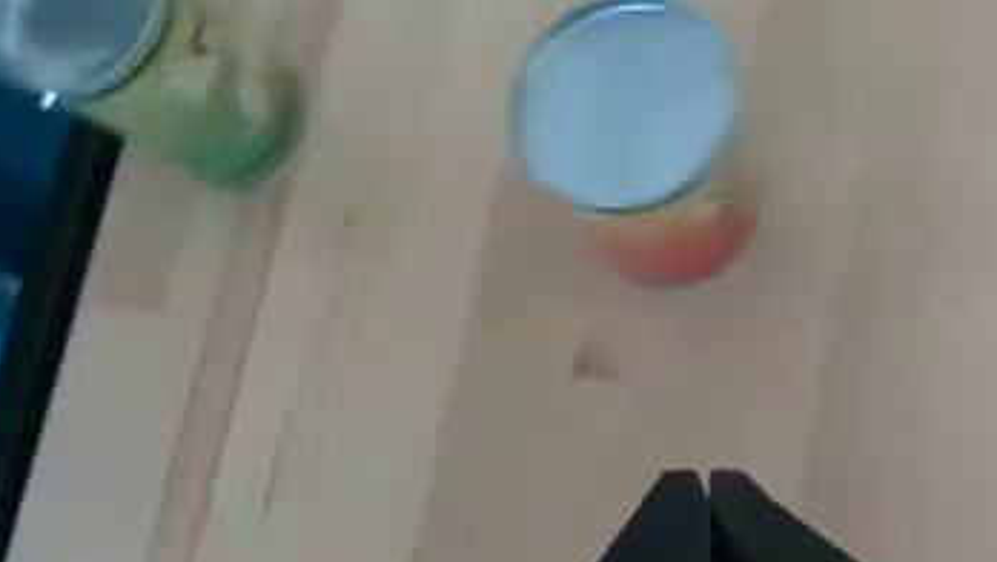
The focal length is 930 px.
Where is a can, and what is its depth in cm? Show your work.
Position in the image: (628, 75)
Opposite edges: (517, 150), (734, 133)
Apparent size = √((734 - 517)² + (150 - 133)²) = 218 px
Real size ≈ 6.6 cm
Distance from the camera = focal length · real size / apparent size = 930 · 6.6 / 218 = 28.2 cm
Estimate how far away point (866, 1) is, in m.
0.37
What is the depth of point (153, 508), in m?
0.40
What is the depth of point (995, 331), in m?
0.34
